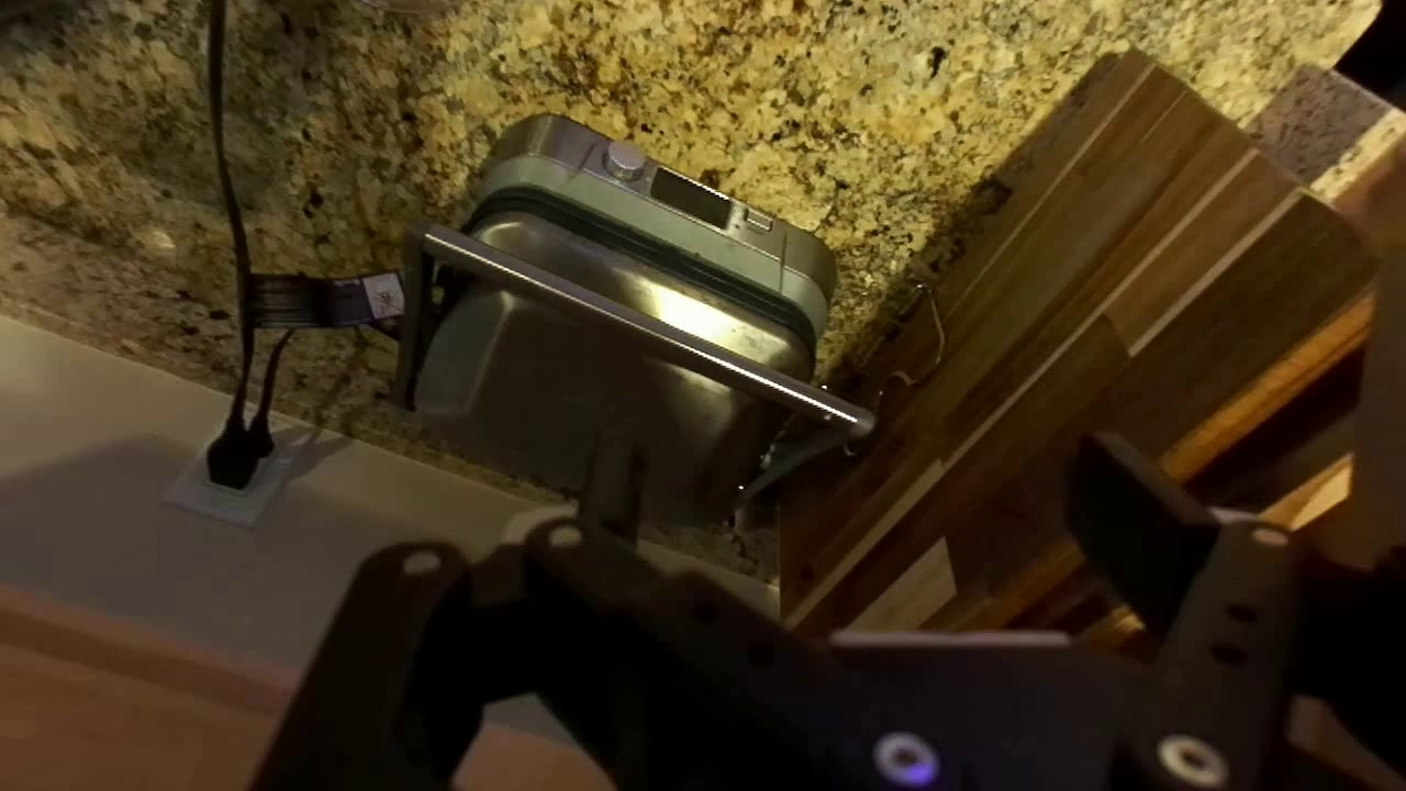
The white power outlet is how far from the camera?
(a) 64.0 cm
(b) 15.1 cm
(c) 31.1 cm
(a) 64.0 cm
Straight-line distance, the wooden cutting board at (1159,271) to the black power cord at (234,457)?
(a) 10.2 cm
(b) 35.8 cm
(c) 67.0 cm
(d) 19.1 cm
(c) 67.0 cm
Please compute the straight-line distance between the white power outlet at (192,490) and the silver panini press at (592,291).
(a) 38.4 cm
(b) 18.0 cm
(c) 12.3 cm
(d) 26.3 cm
(a) 38.4 cm
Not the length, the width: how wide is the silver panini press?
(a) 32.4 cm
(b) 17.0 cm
(a) 32.4 cm
